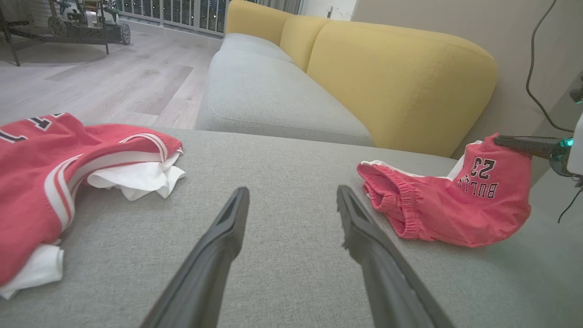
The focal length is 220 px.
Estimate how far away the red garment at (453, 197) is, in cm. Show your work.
Actual size: about 19.2 cm
Edge pixels: (382, 212), (530, 181)
Apparent size = sqrt((530 - 382)^2 + (212 - 181)^2) = 151 px
Distance = focal length * actual size / apparent size = 220 * 19.2 / 151 = 28.0 cm
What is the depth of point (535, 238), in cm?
38.7
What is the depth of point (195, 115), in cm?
134.8
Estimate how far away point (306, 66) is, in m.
1.662
